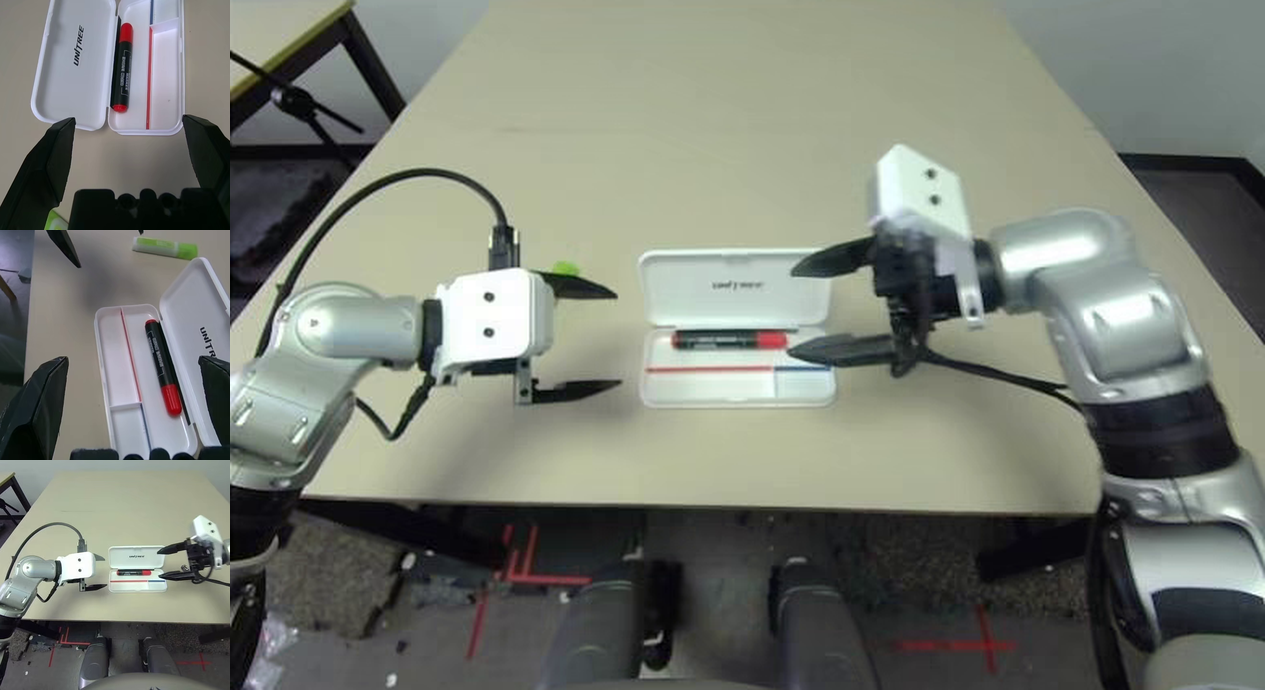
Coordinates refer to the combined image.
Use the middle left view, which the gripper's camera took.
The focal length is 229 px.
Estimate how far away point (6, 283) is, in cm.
127.4
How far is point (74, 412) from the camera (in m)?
0.24
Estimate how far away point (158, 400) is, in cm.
25.1
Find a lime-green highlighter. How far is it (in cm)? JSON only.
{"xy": [164, 247], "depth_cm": 37.4}
